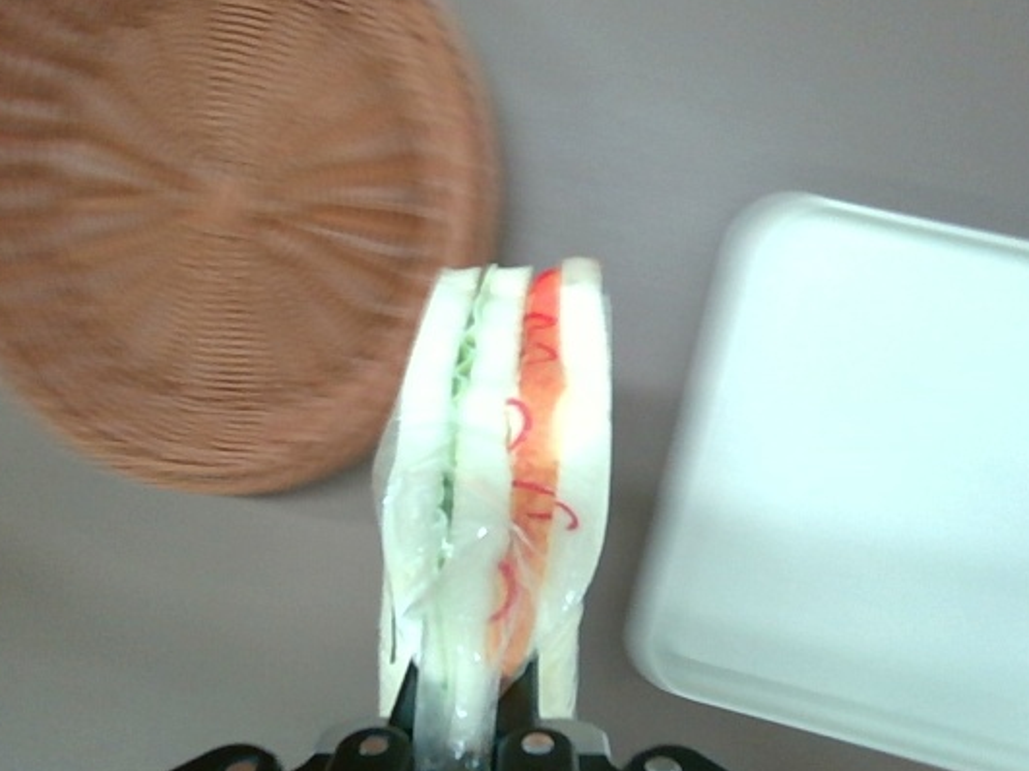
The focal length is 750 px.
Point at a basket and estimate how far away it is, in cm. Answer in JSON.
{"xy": [202, 223], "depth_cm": 40.0}
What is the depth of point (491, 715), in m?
0.13
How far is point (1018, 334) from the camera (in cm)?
36.0
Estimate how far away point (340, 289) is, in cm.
39.3
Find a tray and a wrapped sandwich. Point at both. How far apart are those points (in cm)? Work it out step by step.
Tray: pixel (917, 494), depth ≈ 37.9 cm
Wrapped sandwich: pixel (495, 514), depth ≈ 14.0 cm
Gap across the image ≈ 20.2 cm
Depth gap = 37.9 - 14.0 = 23.9 cm
Distance = √(gap across the image² + depth gap²) = √(20.2² + 23.9²) = 31.3 cm
